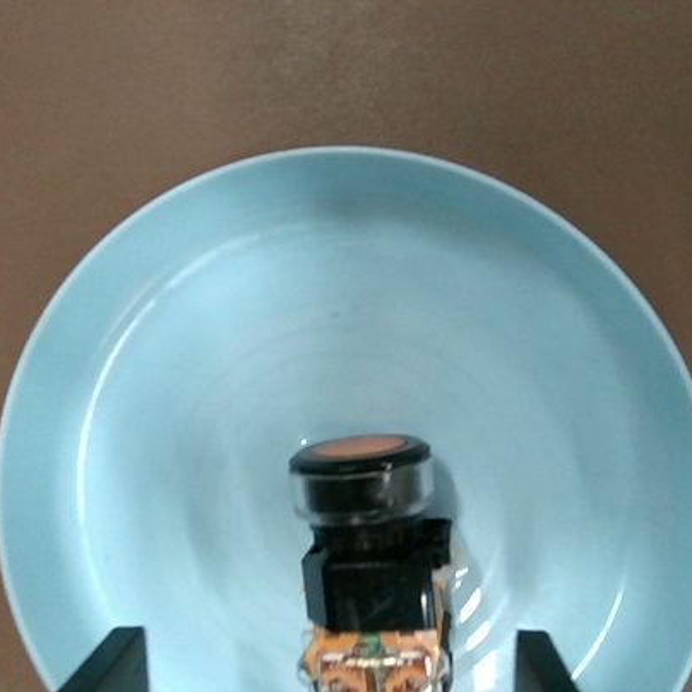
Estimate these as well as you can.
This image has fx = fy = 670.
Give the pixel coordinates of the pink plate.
This photo doesn't show any pink plate.
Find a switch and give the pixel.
(329, 674)
